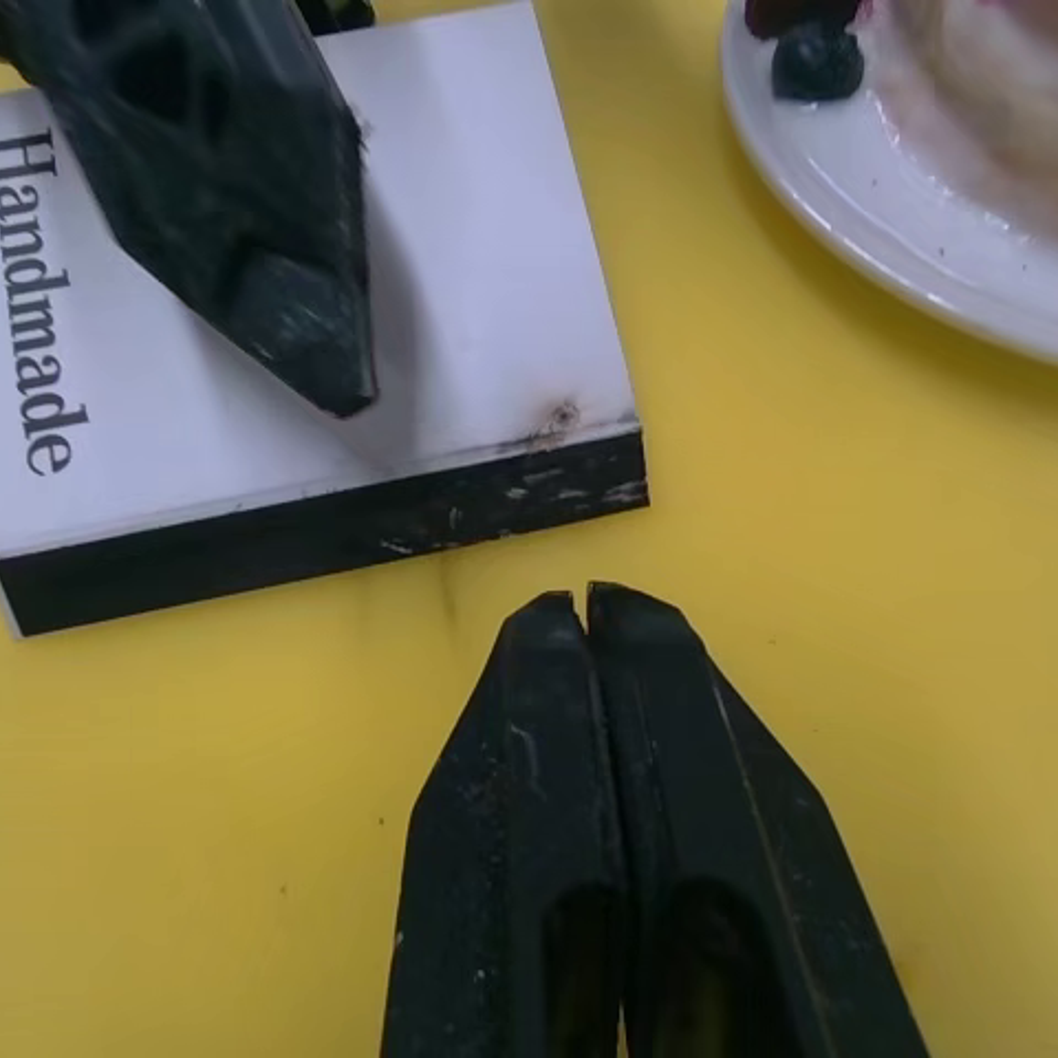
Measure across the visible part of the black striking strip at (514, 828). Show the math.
True span ≈ 1.6 cm
Edge pixels: (412, 819), (619, 839)
Span in the image = sqrt((619 - 412)^2 + (839 - 819)^2) = 208 px
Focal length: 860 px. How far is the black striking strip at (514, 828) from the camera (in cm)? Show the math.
Depth = focal length * true span / span in the image = 860 * 1.6 / 208 = 6.6 cm
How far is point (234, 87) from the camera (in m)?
0.083
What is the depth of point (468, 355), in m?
0.120
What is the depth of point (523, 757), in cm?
6.7
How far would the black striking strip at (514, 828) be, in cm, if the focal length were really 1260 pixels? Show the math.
Depth = focal length * true span / span in the image = 1260 * 1.6 / 208 = 9.7 cm
